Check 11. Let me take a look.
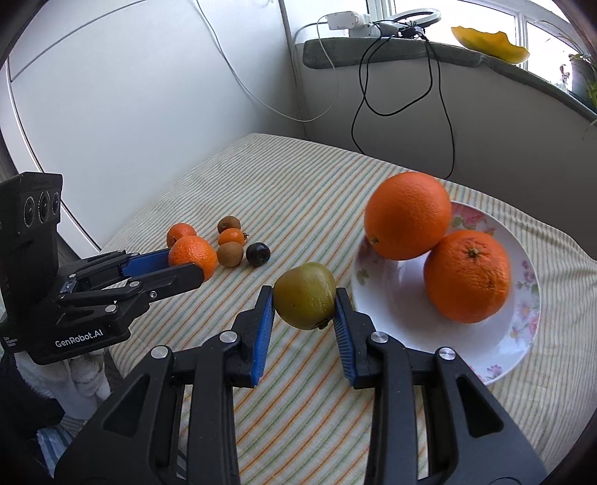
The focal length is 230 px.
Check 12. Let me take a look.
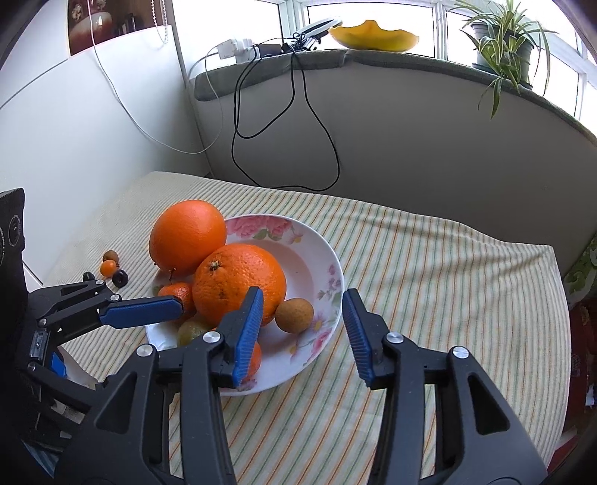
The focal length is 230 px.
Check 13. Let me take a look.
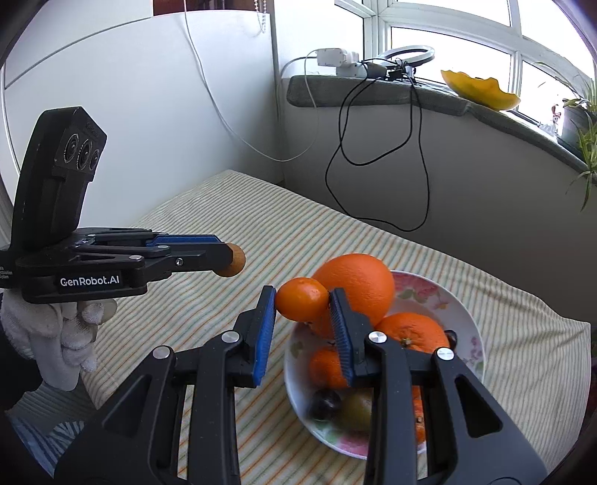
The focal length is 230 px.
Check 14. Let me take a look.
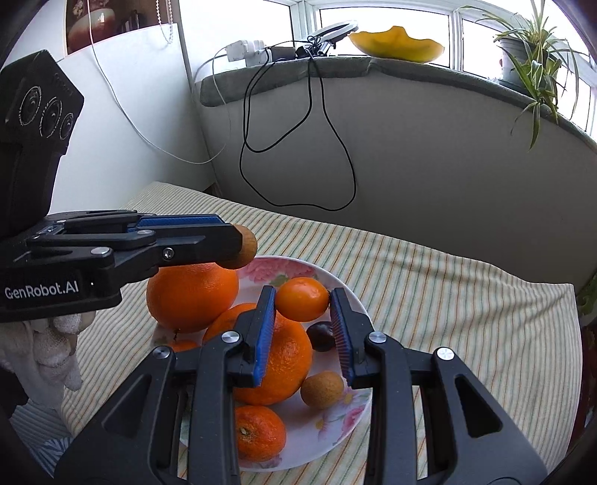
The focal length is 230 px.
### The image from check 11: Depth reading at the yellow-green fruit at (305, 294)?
101mm.

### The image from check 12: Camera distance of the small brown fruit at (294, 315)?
146mm.

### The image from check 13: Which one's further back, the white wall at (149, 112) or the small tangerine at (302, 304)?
The white wall.

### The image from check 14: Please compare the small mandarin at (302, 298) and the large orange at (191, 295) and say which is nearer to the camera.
The small mandarin.

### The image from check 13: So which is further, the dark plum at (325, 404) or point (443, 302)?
Point (443, 302).

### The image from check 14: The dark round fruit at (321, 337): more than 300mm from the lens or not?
No.

